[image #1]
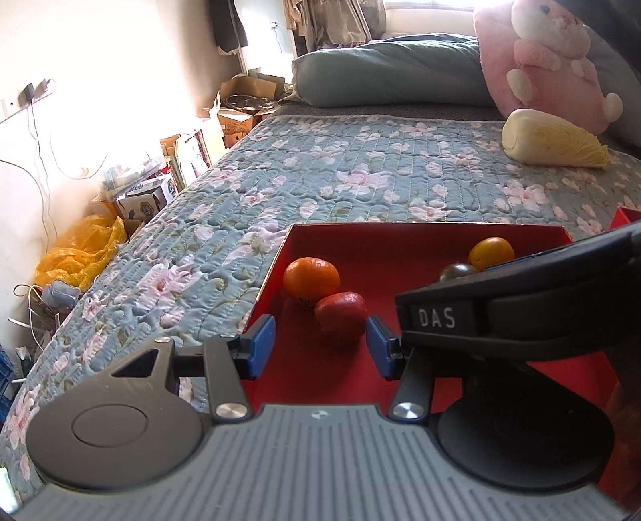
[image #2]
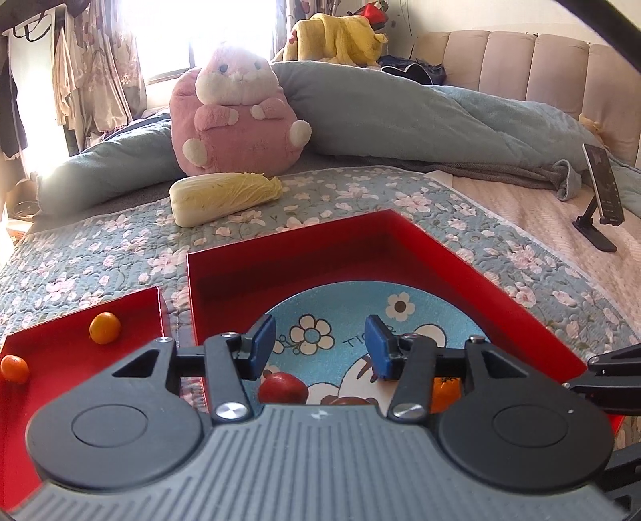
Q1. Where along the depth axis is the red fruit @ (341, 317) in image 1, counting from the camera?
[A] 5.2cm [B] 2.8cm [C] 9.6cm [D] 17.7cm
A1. [D]

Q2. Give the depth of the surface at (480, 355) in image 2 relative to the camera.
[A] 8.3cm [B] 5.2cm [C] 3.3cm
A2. [A]

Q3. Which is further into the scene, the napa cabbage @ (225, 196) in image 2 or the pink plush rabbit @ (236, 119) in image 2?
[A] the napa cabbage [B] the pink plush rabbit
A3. [B]

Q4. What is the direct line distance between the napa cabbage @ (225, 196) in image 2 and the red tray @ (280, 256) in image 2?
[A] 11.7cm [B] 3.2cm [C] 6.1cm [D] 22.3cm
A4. [D]

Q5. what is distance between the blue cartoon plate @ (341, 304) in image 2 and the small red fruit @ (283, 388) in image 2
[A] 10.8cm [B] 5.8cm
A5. [A]

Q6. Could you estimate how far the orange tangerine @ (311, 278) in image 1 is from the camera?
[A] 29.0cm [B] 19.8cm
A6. [B]

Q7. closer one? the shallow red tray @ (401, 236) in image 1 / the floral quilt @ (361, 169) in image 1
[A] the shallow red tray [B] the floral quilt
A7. [A]

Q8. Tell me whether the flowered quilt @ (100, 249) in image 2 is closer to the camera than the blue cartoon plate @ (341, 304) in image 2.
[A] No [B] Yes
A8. [A]

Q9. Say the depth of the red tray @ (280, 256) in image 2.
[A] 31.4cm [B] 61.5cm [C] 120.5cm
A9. [A]

